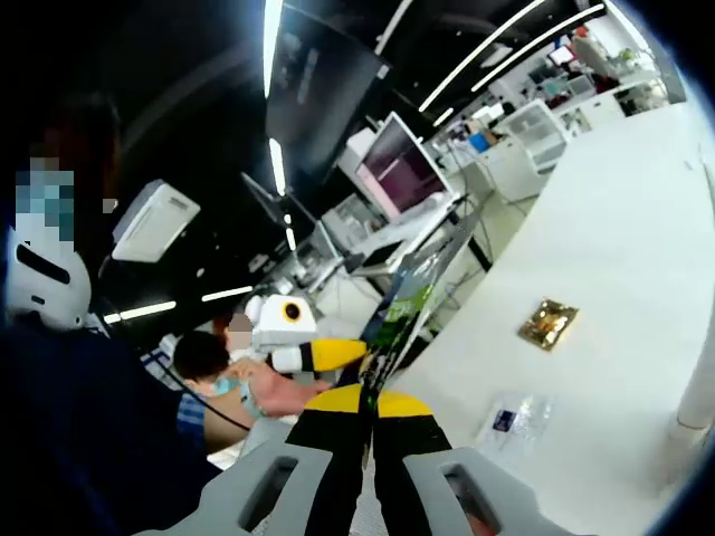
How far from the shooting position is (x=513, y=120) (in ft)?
4.116

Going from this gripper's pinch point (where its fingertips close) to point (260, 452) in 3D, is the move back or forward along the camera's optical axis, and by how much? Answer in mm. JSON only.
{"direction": "back", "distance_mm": 79}

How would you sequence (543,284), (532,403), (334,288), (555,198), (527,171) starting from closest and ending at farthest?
1. (532,403)
2. (543,284)
3. (555,198)
4. (334,288)
5. (527,171)

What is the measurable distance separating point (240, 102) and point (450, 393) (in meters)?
2.632

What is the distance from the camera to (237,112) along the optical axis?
162.7cm

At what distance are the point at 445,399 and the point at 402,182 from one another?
1.786 ft

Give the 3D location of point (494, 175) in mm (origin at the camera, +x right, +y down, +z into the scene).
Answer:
(1461, -1236, 2358)

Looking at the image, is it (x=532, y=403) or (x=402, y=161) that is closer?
(x=532, y=403)

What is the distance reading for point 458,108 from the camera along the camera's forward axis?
386.3 cm

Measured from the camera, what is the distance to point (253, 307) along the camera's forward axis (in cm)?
27.3

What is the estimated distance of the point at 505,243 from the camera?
1.992 metres

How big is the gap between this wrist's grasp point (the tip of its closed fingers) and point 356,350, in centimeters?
5.0

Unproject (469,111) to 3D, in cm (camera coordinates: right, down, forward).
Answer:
(206.1, -354.4, 373.4)

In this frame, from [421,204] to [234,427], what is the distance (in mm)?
622

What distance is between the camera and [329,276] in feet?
4.382

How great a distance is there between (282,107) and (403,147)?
46.9 cm

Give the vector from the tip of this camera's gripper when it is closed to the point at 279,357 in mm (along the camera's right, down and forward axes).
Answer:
(-96, 17, 71)

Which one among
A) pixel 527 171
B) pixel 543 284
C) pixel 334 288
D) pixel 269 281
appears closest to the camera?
pixel 543 284

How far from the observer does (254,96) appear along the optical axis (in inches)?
62.62

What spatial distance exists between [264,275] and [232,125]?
3.285 meters

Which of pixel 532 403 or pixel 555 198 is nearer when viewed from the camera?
pixel 532 403

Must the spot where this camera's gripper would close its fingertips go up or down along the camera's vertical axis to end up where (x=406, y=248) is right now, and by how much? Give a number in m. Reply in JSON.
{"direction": "up", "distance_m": 0.116}

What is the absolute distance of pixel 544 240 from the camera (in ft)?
1.124

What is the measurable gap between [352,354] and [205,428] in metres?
0.267

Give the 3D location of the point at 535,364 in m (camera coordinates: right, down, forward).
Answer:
(0.174, 0.090, 0.195)

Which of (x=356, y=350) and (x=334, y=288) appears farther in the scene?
(x=334, y=288)

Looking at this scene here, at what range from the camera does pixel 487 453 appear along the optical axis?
0.505 ft
